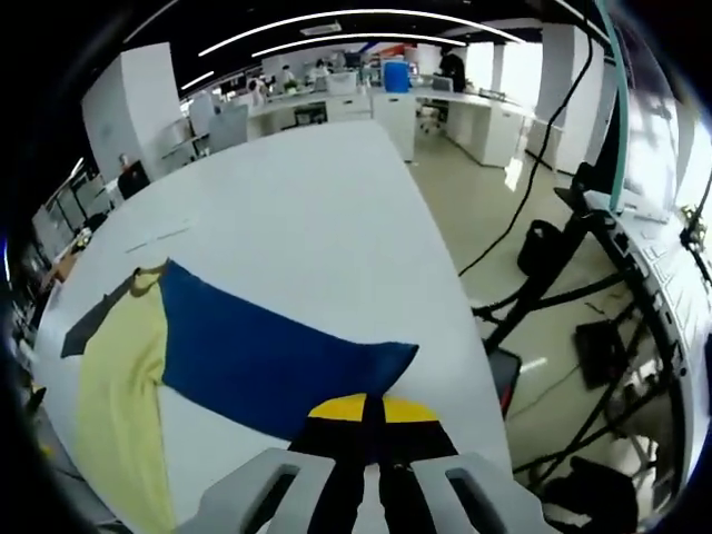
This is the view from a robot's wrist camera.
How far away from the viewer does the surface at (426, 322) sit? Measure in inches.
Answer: 8.9
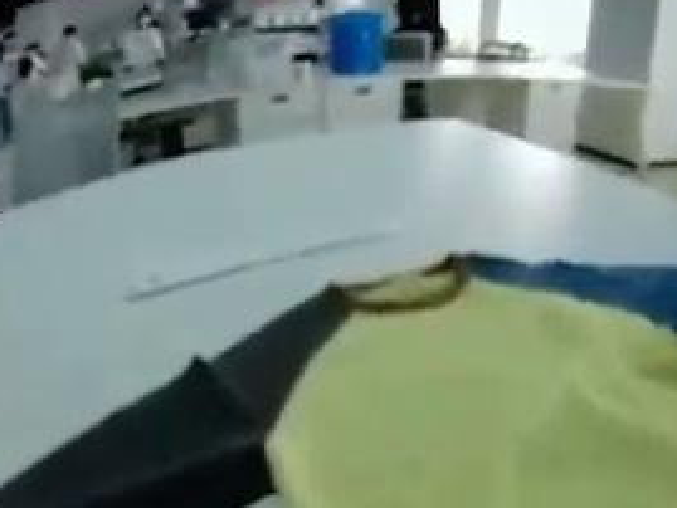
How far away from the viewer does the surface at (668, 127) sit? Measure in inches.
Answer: 152.6
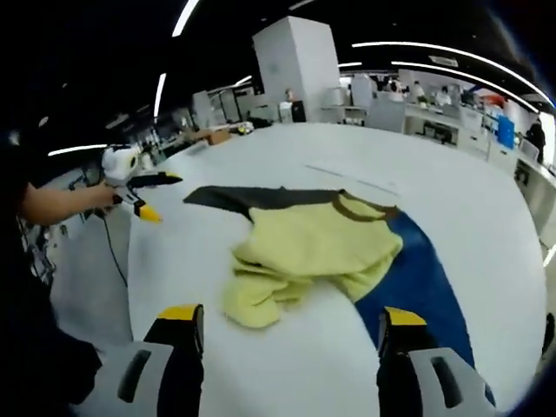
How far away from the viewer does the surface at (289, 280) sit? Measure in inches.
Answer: 8.5
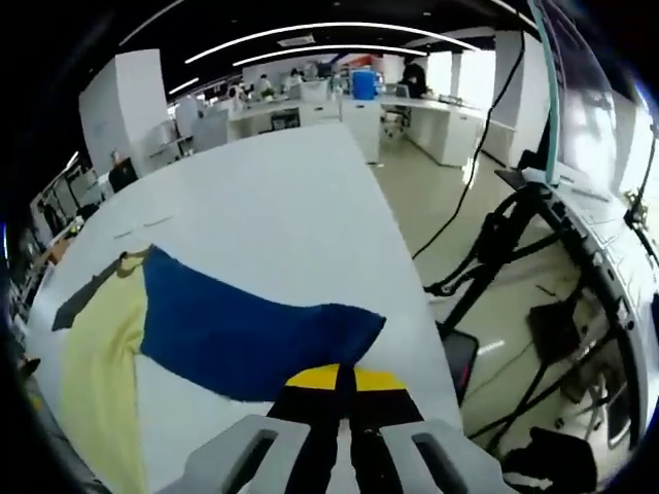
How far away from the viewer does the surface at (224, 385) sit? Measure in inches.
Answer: 6.5
